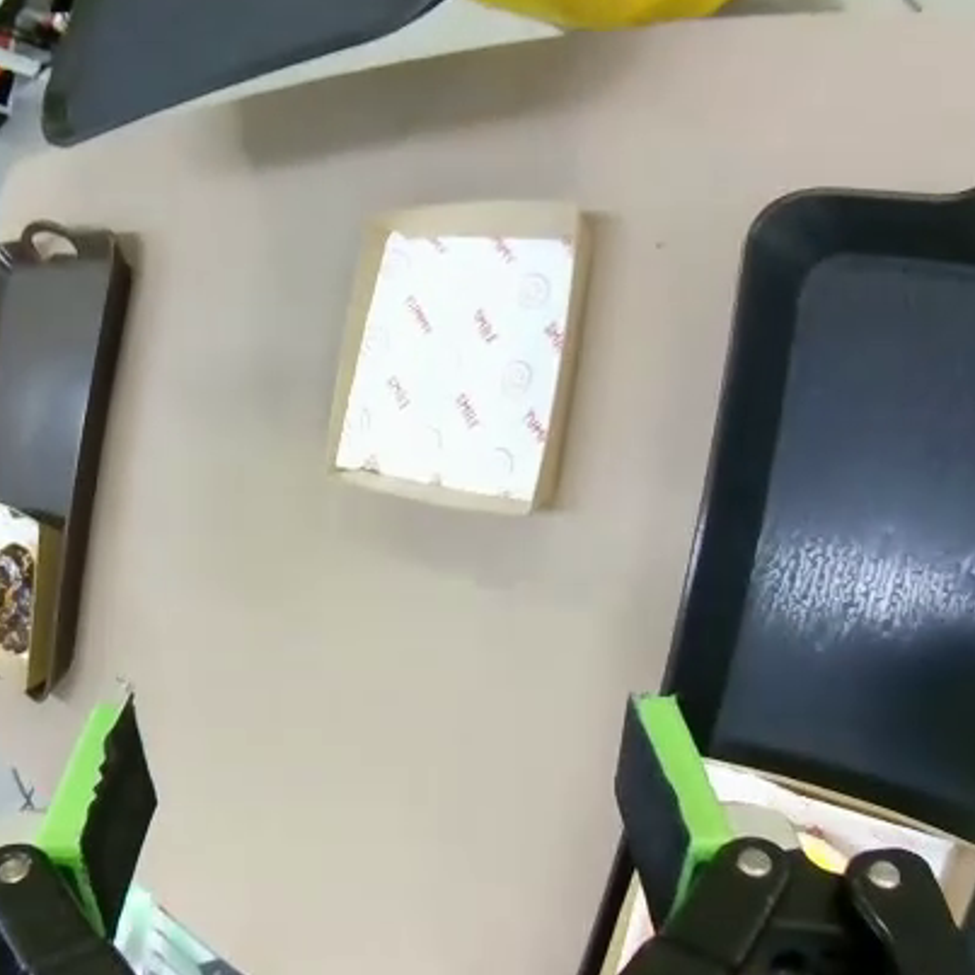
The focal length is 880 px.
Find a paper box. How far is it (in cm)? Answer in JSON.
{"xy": [460, 349], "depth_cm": 44.5}
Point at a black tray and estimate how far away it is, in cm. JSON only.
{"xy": [906, 632], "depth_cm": 28.5}
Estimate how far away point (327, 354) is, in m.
0.51
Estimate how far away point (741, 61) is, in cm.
34.7
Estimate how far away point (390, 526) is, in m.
0.47
